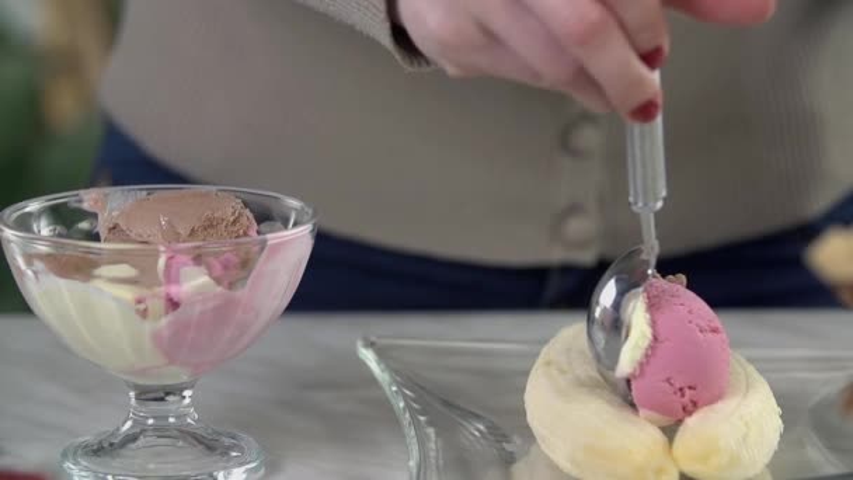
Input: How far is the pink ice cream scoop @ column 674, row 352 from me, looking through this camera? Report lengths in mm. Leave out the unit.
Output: 690
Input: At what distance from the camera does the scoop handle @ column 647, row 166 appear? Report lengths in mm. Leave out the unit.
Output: 725
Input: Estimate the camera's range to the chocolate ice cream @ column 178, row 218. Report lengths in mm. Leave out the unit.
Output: 703
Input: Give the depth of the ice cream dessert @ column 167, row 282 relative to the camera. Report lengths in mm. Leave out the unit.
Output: 668
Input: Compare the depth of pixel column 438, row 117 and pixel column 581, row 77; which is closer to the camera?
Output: pixel column 581, row 77
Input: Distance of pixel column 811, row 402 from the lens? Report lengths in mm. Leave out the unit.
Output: 761
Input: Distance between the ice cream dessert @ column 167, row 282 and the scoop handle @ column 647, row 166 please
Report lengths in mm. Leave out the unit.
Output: 188
